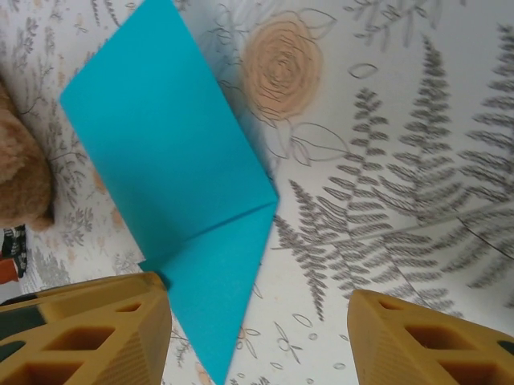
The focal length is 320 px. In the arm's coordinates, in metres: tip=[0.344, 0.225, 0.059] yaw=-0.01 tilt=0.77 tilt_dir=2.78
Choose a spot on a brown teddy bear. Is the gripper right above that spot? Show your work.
Brown teddy bear: pixel (26, 176)
Where the gripper would land: (336, 259)
Offset right in the image ≈ -0.303 m
Offset up in the image ≈ 0.007 m
Image right, in the arm's axes = (cos(yaw), sin(yaw)) = (cos(-0.01), sin(-0.01)) = (1.000, -0.010)
Image up, in the arm's axes = (-sin(yaw), cos(yaw)) = (0.010, 1.000)
Move = offset right * image right + offset up * image up = -0.303 * (1.000, -0.010) + 0.007 * (0.010, 1.000) = (-0.303, 0.010) m
Target = tip + move = (0.344, 0.225) + (-0.303, 0.010) = (0.041, 0.235) m
Length of the move = sqrt((-0.303)^2 + 0.010^2) = 0.303 m
Lined up (within 0.02 m)? 0.303 >= 0.02, so no
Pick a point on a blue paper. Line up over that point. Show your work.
Blue paper: pixel (145, 106)
Where the gripper would land: (336, 259)
Offset right in the image ≈ -0.092 m
Offset up in the image ≈ 0.062 m
Image right, in the arm's axes = (cos(yaw), sin(yaw)) = (cos(-0.01), sin(-0.01)) = (1.000, -0.010)
Image up, in the arm's axes = (-sin(yaw), cos(yaw)) = (0.010, 1.000)
Move = offset right * image right + offset up * image up = -0.092 * (1.000, -0.010) + 0.062 * (0.010, 1.000) = (-0.091, 0.063) m
Target = tip + move = (0.344, 0.225) + (-0.091, 0.063) = (0.253, 0.288) m
Length of the move = sqrt((-0.091)^2 + 0.063^2) = 0.111 m
Lined up to begin with (within 0.02 m)? 0.111 >= 0.02, so no
